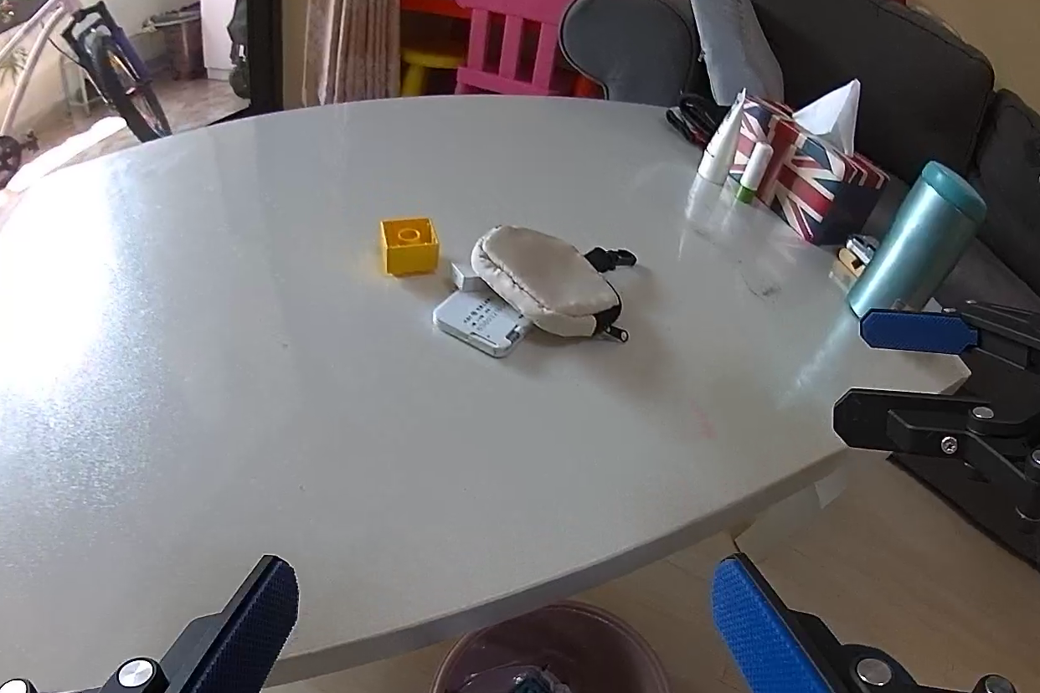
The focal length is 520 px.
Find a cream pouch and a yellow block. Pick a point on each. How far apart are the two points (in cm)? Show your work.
Cream pouch: at (550, 279), depth ≈ 27.8 cm
Yellow block: at (407, 245), depth ≈ 29.1 cm
Difference across the image ≈ 8.8 cm
Depth difference = 29.1 − 27.8 = 1.3 cm
Total distance = √(difference across the image² + depth difference²) = √(8.8² + 1.3²) = 8.9 cm
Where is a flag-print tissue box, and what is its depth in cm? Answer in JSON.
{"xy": [801, 168], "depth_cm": 41.0}
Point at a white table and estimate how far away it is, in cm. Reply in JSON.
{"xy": [208, 391], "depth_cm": 23.1}
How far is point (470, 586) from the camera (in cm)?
19.6
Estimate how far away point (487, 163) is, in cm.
41.2
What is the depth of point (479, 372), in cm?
26.4
